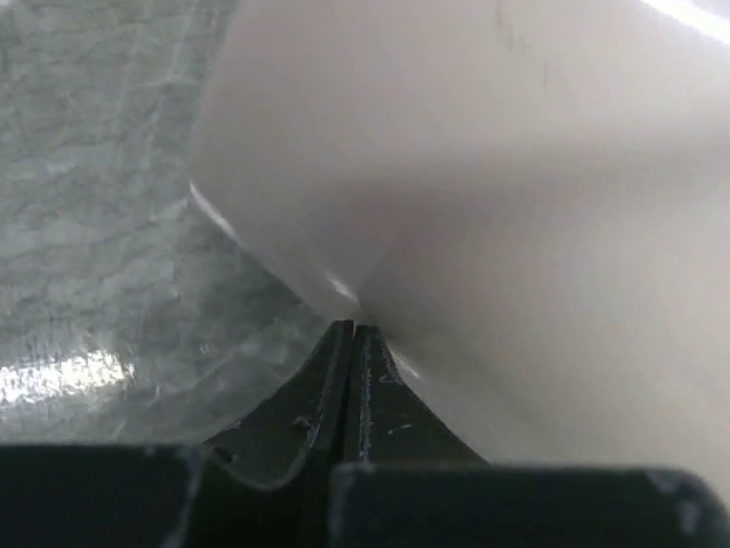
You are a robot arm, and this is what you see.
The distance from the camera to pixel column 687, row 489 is 3.3 centimetres.
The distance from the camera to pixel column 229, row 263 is 28.2 centimetres.
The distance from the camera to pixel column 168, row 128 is 28.1 centimetres.
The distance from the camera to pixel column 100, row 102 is 27.4 centimetres.
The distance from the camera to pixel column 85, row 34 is 27.5 centimetres.
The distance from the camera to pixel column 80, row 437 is 25.8 centimetres.
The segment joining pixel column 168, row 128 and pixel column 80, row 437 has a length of 13.2 centimetres.
